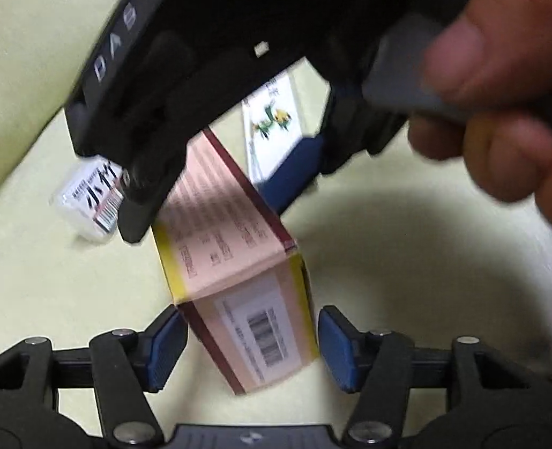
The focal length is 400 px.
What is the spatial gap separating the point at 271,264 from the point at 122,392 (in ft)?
0.214

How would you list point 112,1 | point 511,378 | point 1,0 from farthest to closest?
point 112,1 > point 1,0 > point 511,378

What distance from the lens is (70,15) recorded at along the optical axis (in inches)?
22.78

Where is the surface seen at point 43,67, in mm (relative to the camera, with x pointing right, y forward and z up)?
(-379, 549, 260)

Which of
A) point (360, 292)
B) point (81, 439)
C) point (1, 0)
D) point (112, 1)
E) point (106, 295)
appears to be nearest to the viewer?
point (81, 439)

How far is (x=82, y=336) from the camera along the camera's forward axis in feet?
0.792

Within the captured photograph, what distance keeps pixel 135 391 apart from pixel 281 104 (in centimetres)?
25.9

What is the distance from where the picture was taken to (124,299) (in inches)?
9.79

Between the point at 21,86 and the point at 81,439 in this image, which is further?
the point at 21,86

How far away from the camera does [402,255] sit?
0.670 ft

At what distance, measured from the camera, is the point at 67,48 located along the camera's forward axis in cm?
58.3

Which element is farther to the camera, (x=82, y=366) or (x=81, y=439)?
(x=82, y=366)

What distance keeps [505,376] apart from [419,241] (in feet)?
0.434

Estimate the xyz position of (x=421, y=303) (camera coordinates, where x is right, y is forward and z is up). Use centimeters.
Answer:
(7.1, 18.4, -3.8)

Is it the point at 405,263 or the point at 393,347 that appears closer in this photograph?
the point at 393,347

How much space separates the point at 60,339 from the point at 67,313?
2.1 cm

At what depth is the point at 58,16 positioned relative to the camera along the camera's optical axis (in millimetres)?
558

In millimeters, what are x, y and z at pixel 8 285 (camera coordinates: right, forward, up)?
(-251, 317, -57)

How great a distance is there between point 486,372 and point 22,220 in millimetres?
447

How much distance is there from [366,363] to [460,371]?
0.027 m

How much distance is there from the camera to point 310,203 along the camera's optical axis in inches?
9.59

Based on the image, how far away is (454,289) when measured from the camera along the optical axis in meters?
0.182

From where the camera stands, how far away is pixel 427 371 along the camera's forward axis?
0.093m
